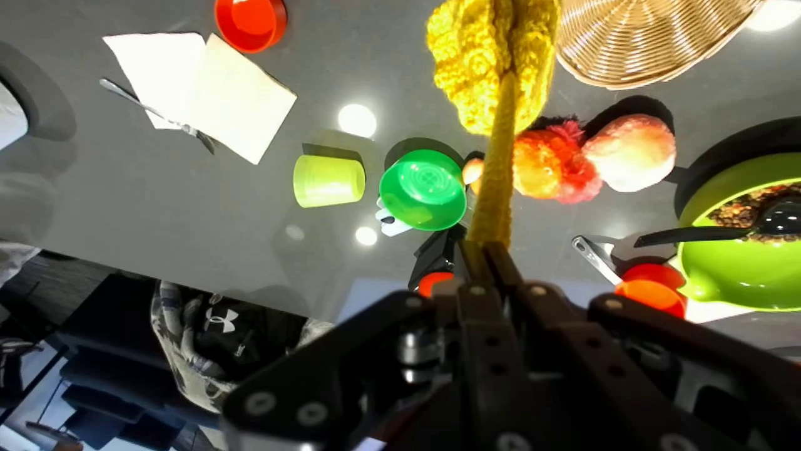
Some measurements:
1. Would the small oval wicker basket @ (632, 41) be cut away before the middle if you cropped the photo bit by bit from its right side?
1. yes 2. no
1.
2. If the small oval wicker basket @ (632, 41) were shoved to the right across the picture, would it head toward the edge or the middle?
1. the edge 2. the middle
1.
